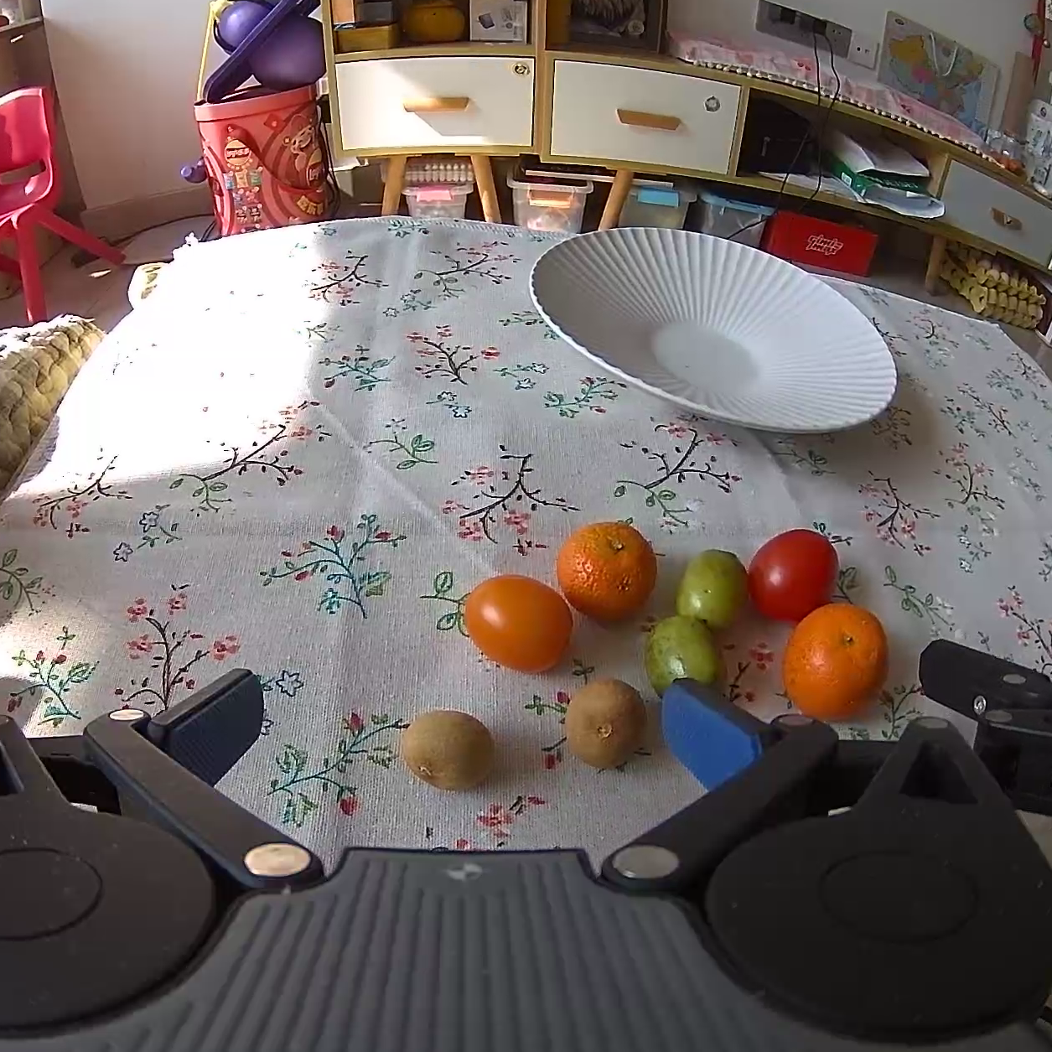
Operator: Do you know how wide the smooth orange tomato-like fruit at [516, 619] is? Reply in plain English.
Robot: About 3.6 cm.
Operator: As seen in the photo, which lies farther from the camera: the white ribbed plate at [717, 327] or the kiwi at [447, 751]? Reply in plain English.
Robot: the white ribbed plate
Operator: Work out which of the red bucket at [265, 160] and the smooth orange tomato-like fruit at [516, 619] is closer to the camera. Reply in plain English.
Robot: The smooth orange tomato-like fruit is in front.
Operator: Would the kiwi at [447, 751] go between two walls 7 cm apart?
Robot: Yep.
